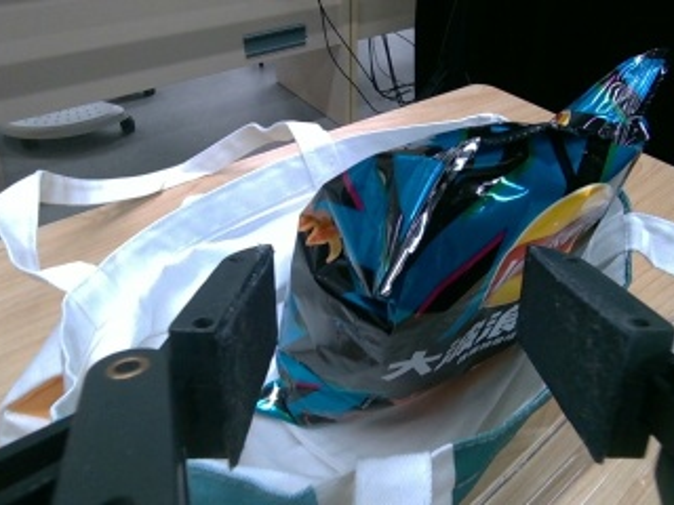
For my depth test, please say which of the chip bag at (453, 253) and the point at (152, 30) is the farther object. The point at (152, 30)
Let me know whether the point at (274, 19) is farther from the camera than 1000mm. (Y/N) Y
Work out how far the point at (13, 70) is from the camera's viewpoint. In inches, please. 43.9in
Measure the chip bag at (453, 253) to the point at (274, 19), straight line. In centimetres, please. 142.2cm
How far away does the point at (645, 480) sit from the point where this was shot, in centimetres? 23.1cm
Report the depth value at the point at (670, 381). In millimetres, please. 65mm
